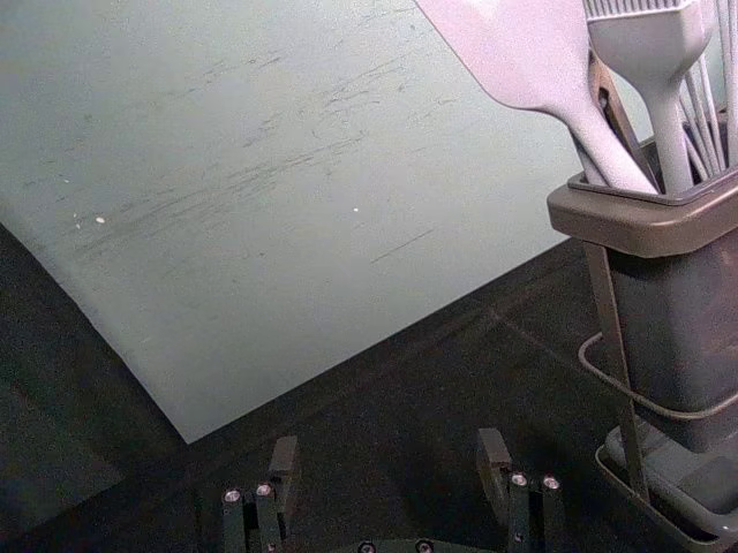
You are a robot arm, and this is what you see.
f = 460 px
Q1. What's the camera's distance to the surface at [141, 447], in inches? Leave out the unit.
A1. 24.6

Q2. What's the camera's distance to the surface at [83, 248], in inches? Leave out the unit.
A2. 23.4

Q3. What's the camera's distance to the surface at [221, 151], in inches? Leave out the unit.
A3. 24.2

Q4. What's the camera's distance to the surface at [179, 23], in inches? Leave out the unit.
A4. 21.7

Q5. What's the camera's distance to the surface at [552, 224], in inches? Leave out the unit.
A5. 6.9

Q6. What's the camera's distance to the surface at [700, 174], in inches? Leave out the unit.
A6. 6.2

